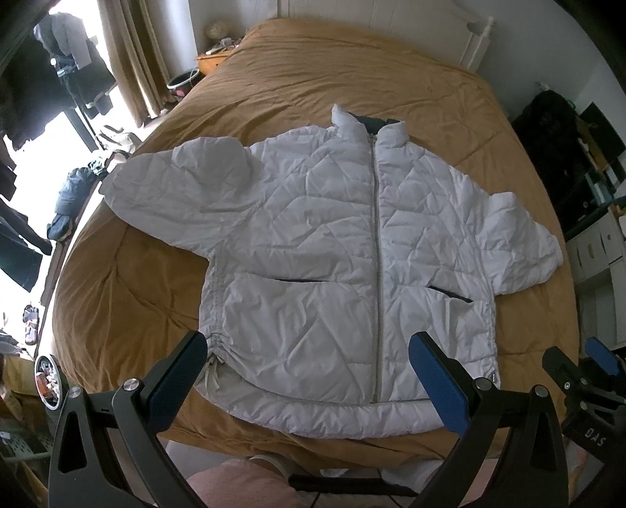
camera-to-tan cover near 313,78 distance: 28.1 inches
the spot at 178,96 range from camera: 49.8 inches
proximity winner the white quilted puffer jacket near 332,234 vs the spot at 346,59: the white quilted puffer jacket near 332,234
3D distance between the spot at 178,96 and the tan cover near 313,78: 48.3 inches
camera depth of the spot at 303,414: 11.6 inches
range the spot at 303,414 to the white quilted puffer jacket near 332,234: 12.1 inches
